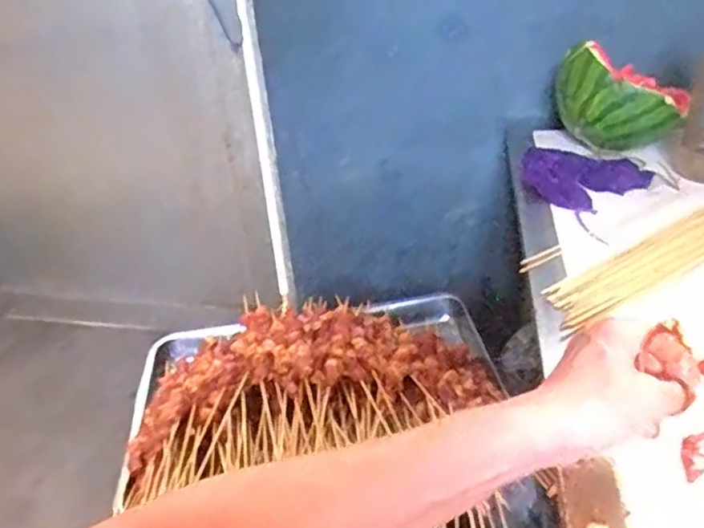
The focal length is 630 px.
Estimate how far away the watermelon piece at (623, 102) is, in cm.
85.3
